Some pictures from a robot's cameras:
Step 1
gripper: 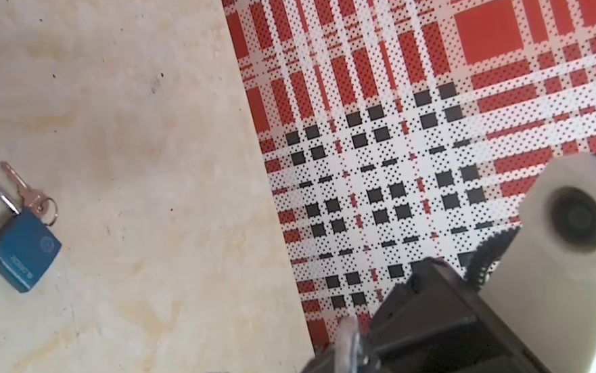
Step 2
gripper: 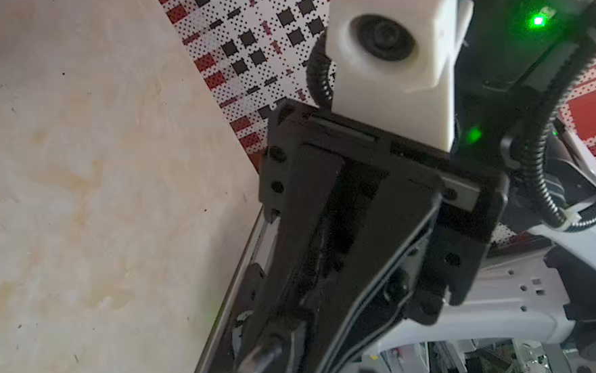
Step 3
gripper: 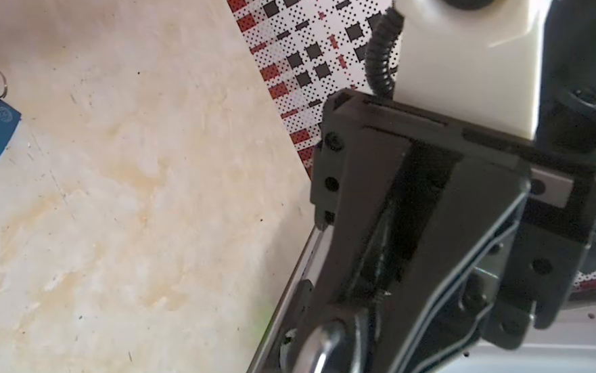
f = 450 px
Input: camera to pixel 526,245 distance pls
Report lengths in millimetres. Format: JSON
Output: {"value_mm": 158}
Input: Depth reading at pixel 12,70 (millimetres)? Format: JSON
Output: {"value_mm": 316}
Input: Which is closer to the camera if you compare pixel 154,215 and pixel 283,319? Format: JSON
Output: {"value": "pixel 154,215"}
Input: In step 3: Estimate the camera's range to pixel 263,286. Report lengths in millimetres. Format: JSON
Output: {"value_mm": 521}
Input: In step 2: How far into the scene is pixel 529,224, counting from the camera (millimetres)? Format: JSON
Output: {"value_mm": 270}
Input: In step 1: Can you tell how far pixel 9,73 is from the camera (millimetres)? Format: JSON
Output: {"value_mm": 312}
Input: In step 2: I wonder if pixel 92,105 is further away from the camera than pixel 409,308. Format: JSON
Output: {"value": true}
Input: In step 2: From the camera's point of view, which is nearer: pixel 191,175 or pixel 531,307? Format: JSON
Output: {"value": "pixel 531,307"}
